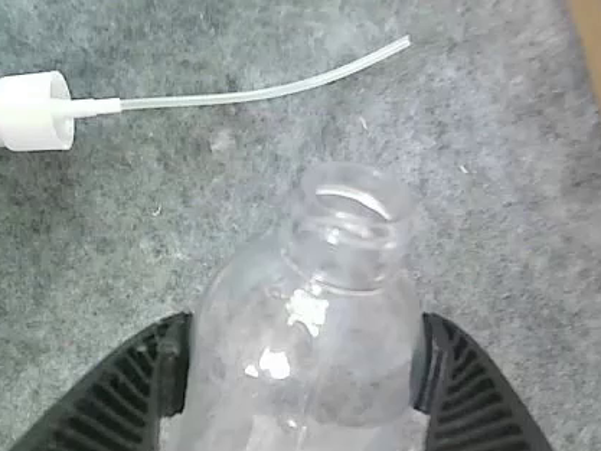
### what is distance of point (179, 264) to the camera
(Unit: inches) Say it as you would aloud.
Nine inches

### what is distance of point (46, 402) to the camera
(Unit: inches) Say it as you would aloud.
Nine inches

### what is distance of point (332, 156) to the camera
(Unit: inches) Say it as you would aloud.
Nine inches

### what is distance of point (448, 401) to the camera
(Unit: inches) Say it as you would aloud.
Four inches

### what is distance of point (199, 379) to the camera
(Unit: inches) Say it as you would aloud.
Five inches

